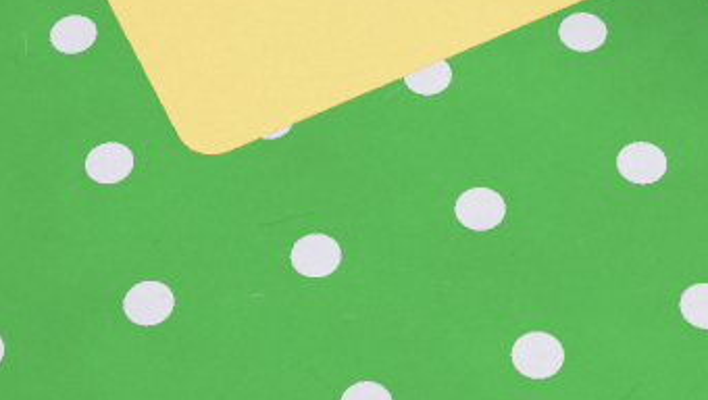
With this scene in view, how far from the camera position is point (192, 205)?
0.598 m

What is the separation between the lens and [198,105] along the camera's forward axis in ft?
2.016

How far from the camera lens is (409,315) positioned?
0.576 metres

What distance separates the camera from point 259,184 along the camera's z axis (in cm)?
60.0
